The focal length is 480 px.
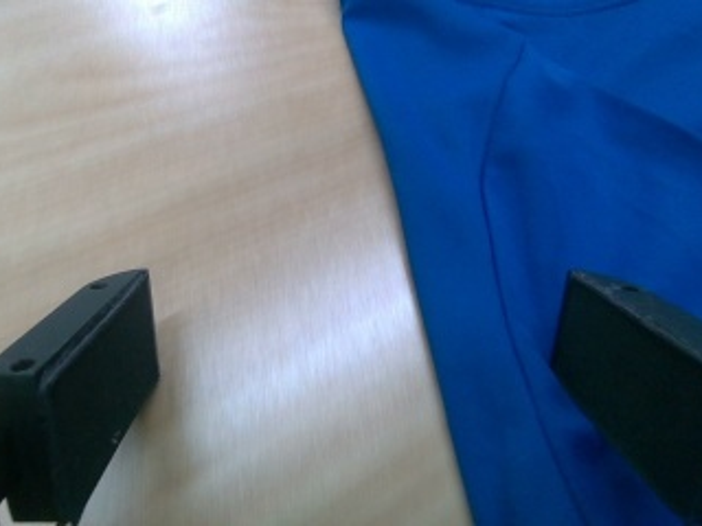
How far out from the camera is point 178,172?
12.0 centimetres

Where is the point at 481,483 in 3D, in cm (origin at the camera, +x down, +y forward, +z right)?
(3.9, 8.6, 2.3)

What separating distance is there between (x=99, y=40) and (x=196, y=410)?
12.0cm

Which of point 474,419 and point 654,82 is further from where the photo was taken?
point 654,82

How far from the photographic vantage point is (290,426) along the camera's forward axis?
0.094 metres

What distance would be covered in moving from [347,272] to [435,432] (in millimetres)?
39

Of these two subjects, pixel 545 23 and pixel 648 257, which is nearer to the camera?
pixel 648 257

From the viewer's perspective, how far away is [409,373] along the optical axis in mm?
101

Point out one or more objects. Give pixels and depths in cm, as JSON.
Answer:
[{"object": "blue T-shirt", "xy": [617, 165], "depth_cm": 11.6}]

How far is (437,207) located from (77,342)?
7.5 centimetres

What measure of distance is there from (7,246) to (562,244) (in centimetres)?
12.6

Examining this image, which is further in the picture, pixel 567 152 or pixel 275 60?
pixel 275 60

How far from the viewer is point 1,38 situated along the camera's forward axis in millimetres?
139

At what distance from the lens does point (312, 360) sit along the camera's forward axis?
0.101 metres

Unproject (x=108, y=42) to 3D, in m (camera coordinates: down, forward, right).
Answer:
(-0.069, 0.141, -0.076)

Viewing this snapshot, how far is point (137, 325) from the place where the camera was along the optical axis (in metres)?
0.079

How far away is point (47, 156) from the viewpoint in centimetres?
12.0

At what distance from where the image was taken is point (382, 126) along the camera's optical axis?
0.131 metres
